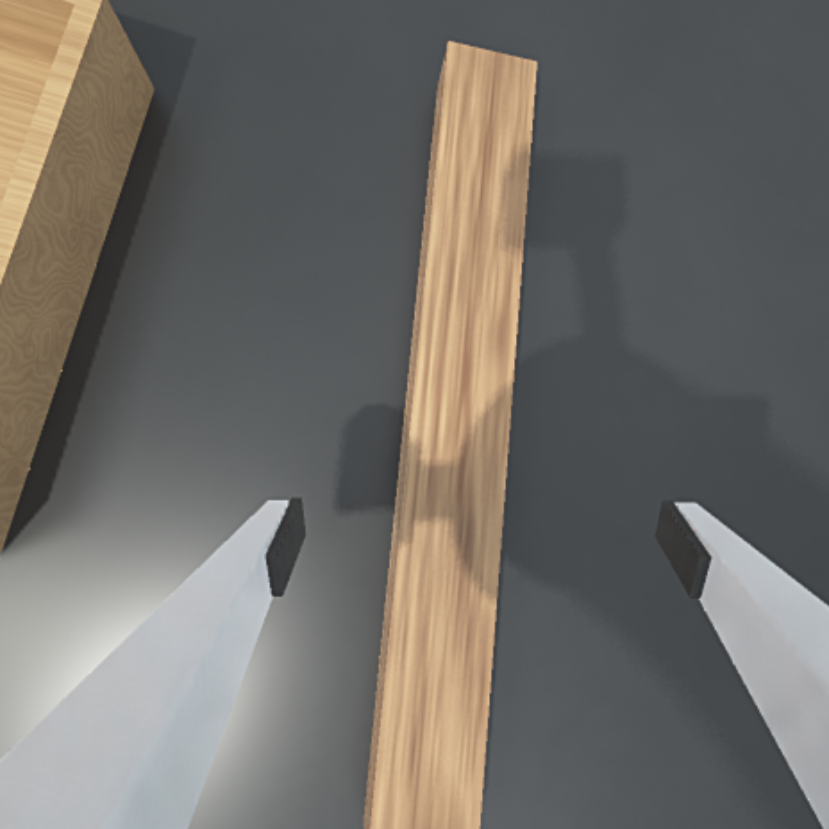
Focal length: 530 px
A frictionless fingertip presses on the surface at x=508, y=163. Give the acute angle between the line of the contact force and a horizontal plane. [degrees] 90°.
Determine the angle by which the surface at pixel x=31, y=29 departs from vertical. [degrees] 0°.
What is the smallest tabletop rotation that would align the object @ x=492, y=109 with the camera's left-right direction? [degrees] 84°.
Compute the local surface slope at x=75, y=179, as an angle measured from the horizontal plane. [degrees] 90°.
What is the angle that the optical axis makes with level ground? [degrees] 82°.
